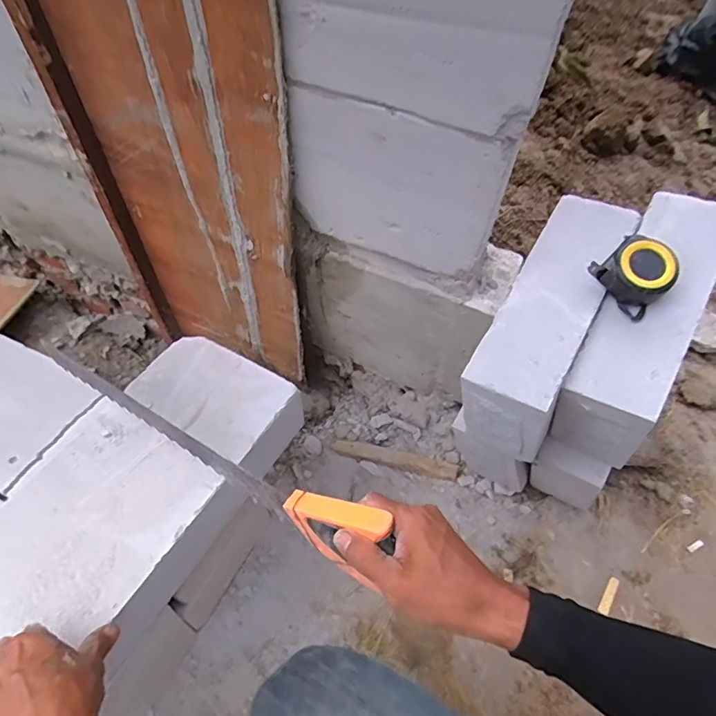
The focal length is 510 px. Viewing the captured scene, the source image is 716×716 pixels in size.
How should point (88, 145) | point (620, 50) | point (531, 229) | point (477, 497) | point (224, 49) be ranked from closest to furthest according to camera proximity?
point (224, 49) → point (88, 145) → point (477, 497) → point (531, 229) → point (620, 50)

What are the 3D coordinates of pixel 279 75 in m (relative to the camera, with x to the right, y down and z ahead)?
(-0.074, -0.268, 0.487)

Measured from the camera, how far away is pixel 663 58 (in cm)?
124.4

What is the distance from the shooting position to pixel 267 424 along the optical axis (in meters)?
0.63

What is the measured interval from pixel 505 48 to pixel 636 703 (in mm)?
487

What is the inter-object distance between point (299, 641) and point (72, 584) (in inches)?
14.26

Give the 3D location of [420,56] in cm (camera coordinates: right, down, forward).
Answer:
(5.3, -25.5, 43.3)

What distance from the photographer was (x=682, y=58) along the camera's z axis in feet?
4.09

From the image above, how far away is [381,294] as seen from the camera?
68.2cm

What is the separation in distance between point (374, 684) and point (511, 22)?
57.9 cm

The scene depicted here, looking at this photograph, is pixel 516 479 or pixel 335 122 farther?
pixel 516 479

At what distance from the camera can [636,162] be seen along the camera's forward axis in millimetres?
1178

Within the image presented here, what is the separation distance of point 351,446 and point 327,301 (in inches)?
11.22

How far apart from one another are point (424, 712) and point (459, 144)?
1.722 ft

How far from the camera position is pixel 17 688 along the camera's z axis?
0.36 m

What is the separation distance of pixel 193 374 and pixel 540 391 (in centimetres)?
43.0

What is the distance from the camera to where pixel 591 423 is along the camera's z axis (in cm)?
58.8

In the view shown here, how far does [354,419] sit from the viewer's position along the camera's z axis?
937 mm

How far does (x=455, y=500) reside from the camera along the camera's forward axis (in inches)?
34.17

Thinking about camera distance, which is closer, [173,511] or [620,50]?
[173,511]

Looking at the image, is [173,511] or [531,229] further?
[531,229]

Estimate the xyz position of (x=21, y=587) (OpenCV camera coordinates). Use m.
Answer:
(-0.338, 0.231, 0.515)

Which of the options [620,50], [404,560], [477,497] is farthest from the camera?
[620,50]
